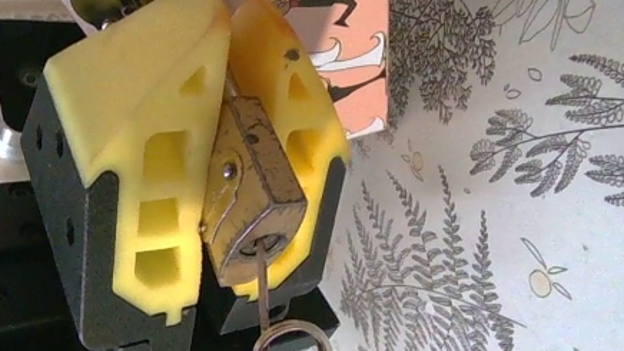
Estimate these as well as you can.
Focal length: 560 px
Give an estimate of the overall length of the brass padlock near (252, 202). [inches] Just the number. 1.3
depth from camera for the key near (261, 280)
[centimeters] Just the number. 11.4
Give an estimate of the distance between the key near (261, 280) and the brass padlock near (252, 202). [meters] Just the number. 0.023
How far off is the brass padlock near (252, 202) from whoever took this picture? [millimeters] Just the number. 97
